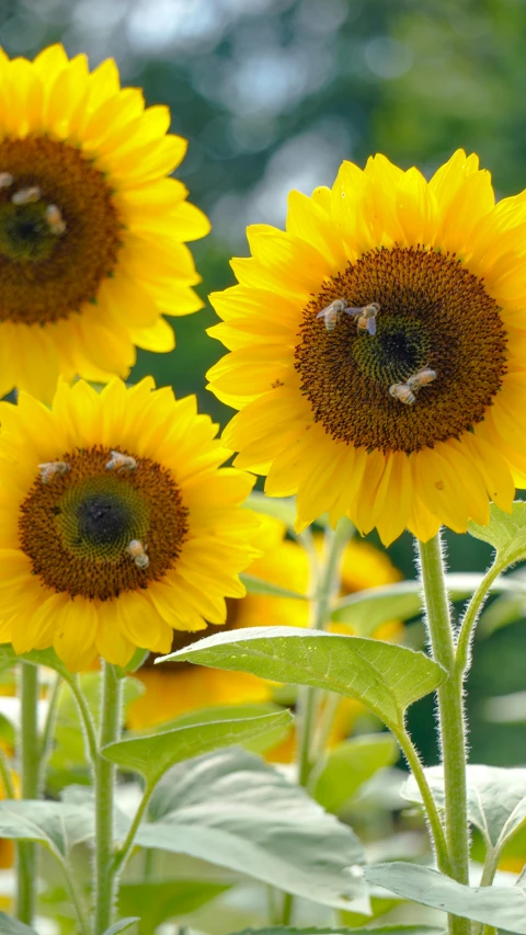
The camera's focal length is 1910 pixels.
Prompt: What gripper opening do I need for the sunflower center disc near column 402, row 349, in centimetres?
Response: 9.1 centimetres

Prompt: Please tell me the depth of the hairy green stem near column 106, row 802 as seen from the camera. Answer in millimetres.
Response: 915 millimetres

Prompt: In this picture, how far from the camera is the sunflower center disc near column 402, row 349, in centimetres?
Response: 88.8 centimetres

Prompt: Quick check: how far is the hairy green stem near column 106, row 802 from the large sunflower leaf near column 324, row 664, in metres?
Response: 0.164 metres

